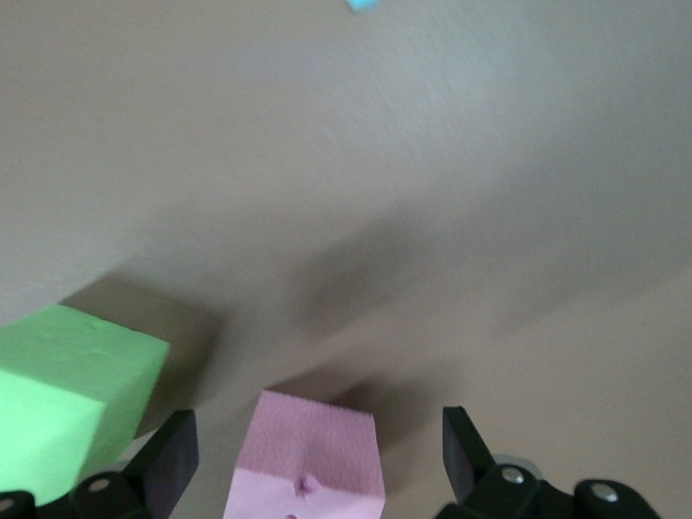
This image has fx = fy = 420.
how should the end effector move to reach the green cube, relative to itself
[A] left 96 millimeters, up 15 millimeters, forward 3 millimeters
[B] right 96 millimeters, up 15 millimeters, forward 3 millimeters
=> A
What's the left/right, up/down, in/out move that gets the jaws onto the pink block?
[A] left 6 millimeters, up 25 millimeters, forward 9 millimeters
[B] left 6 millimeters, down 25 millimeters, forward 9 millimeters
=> B
